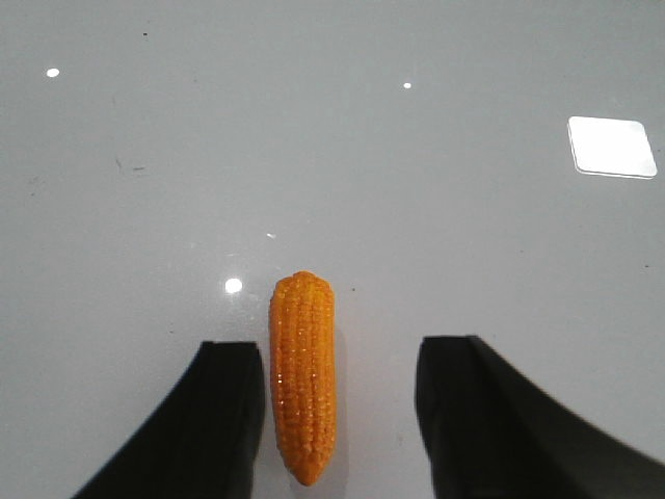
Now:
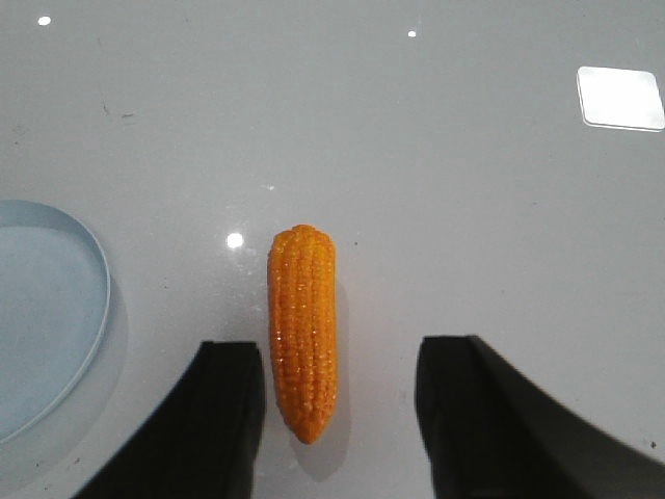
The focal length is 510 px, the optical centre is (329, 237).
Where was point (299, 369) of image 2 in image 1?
[299, 411]
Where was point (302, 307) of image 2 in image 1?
[302, 350]
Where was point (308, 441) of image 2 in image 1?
[307, 483]
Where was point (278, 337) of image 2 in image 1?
[279, 380]
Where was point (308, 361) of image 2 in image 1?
[307, 403]
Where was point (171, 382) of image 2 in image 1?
hidden
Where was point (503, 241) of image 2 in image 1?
[493, 288]
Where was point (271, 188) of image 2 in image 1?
[273, 236]
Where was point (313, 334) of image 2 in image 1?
[312, 377]
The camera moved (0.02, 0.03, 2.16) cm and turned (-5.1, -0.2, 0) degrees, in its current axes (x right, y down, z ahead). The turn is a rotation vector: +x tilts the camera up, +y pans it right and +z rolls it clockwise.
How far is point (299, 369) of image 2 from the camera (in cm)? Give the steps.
Match in image 1: (299, 411)
Lens distortion: small
Corrected for the turn = (299, 411) rotated by (5.1, 0.2, 0) degrees = (302, 362)
Parallax in y = 362 − 369 = -7 px, too small to triangulate
Depth ≈ 29.5 cm
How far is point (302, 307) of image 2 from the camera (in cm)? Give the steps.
Match in image 1: (302, 350)
Lens distortion: small
Corrected for the turn = (302, 350) rotated by (5.1, 0.2, 0) degrees = (304, 303)
Parallax in y = 303 − 307 = -4 px, too small to triangulate
Depth ≈ 31.2 cm
